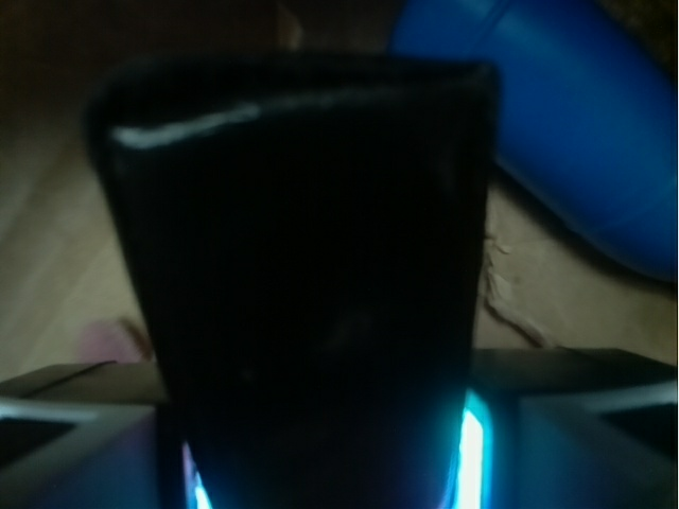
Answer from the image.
**Question:** The point at 74,123 is how far from the camera? Answer in a sentence.
**Answer:** The point at 74,123 sits 3.0 inches from the camera.

**Question:** camera to the point at 634,286 distance pls
Answer in a sentence.
**Answer:** The point at 634,286 is at a depth of 3.3 inches.

**Question:** What's the camera depth reading for the point at 71,169? Answer in a sentence.
**Answer:** Relative to the camera, the point at 71,169 sits at a depth of 3.1 inches.

**Question:** How far is the point at 530,208 from where the picture was taken? Answer in a sentence.
**Answer:** The z-distance from the camera to the point at 530,208 is 3.4 inches.

**Question:** From the camera, how far is the point at 28,288? Answer in a sentence.
**Answer:** Seen from the camera, the point at 28,288 lies at a depth of 3.1 inches.

**Question:** Estimate depth: the point at 81,214. Answer in a sentence.
**Answer:** Measured from the camera, the point at 81,214 is 3.2 inches away.

